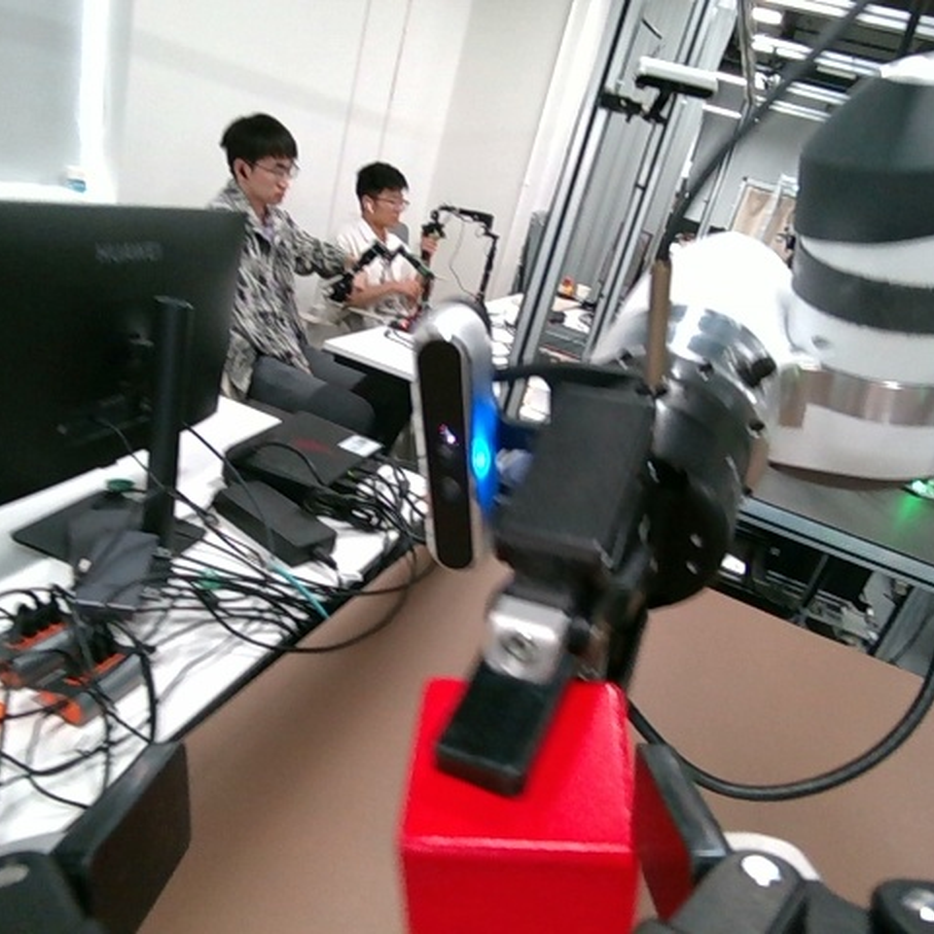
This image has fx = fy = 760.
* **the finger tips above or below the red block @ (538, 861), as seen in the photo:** above
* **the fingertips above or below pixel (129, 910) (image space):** above
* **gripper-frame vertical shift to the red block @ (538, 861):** down by 3.5 cm
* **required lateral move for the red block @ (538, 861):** right
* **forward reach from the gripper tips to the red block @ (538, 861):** 1.9 cm
